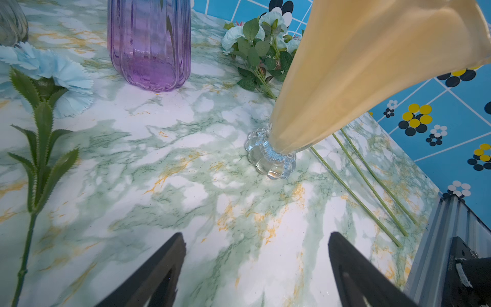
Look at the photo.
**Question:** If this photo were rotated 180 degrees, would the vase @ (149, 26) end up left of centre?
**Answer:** No.

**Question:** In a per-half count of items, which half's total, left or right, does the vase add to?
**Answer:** Left.

